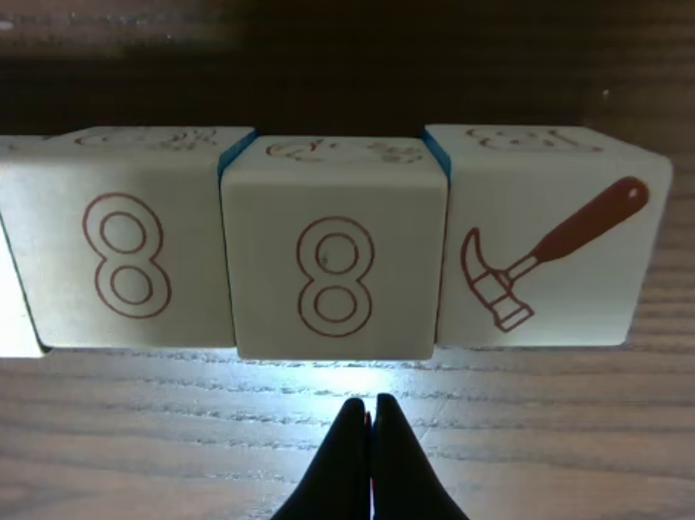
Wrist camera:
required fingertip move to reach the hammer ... 36 mm right / 52 mm up / 9 mm back
